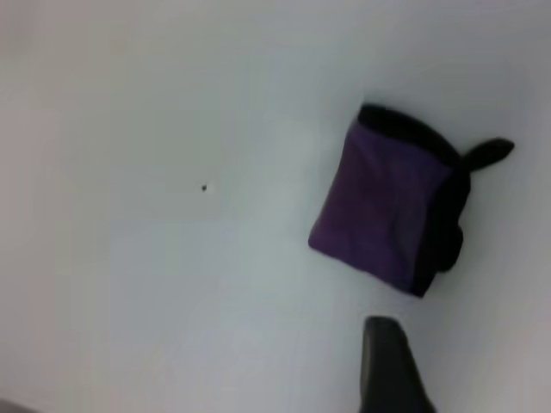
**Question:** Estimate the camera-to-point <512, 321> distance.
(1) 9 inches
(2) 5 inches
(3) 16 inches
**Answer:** (3)

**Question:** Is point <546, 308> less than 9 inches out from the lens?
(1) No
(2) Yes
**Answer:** (1)

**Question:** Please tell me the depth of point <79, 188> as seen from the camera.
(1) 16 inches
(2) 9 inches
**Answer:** (1)

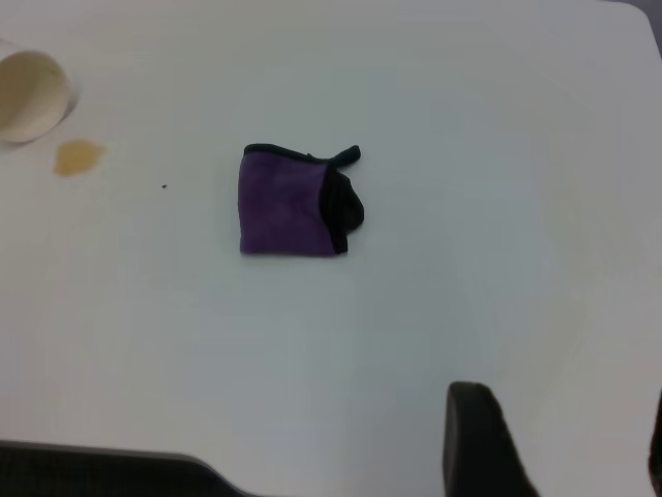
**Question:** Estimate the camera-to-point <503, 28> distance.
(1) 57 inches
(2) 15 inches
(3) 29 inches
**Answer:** (3)

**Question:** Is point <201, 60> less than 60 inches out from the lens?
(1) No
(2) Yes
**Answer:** (2)

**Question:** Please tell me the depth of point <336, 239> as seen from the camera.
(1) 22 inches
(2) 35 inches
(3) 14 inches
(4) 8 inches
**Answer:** (1)

